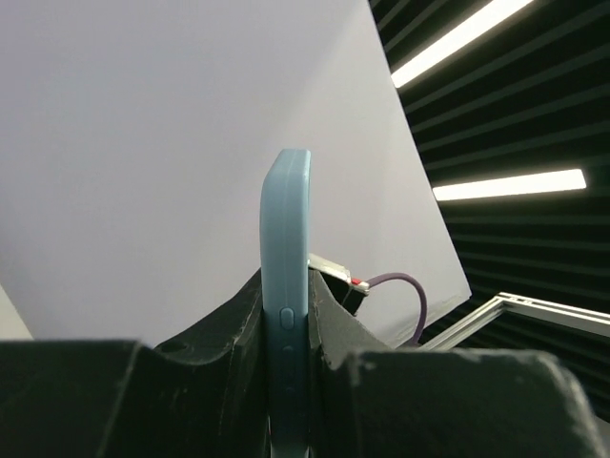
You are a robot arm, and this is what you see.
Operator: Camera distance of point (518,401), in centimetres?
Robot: 3.1 centimetres
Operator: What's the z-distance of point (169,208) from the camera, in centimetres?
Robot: 75.7 centimetres
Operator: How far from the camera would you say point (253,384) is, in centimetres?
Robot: 8.6 centimetres
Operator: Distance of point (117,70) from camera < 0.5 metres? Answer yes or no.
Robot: No
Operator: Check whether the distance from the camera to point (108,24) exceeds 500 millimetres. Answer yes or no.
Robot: Yes
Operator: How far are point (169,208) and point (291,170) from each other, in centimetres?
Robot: 71.4 centimetres
